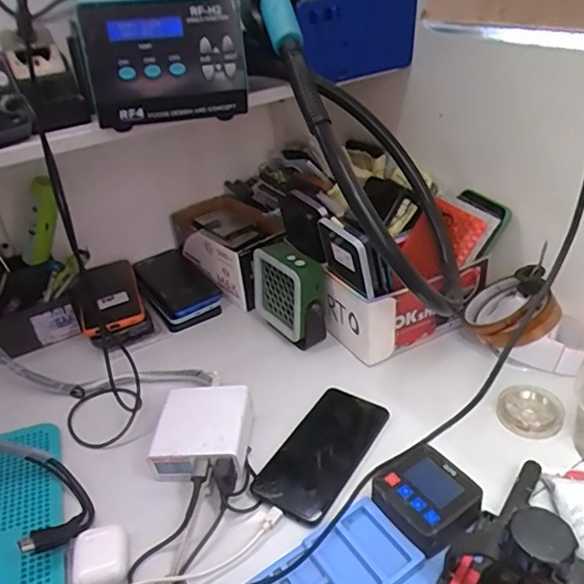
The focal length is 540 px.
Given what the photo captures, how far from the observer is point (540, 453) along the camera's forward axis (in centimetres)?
52.1

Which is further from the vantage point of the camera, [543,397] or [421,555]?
[543,397]

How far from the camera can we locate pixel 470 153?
2.134 feet

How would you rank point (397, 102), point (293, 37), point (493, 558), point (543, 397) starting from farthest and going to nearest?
point (397, 102)
point (543, 397)
point (293, 37)
point (493, 558)

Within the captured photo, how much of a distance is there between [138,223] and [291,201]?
377mm

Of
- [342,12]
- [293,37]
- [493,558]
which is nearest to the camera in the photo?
[493,558]

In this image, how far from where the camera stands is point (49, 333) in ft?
2.395

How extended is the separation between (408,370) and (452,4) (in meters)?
0.472

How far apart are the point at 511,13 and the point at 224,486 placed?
1.383 feet

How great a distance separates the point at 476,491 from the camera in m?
0.438

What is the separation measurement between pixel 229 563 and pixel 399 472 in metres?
0.160

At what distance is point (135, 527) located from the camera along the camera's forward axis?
48.5 centimetres

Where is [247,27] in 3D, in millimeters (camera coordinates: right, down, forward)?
(-44, -263, 538)

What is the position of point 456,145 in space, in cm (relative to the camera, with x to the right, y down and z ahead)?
(20.2, -18.0, 66.4)

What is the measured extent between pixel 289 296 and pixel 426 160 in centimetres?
26.4

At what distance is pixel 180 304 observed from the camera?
2.488ft

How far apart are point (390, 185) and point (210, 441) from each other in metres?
0.445

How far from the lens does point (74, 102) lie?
21.94 inches

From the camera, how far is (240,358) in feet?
2.232

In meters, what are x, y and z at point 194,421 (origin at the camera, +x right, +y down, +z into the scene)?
(-0.096, 0.127, 0.529)

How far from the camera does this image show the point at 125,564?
0.445 meters

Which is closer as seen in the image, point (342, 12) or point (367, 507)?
point (367, 507)

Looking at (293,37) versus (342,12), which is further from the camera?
(342,12)
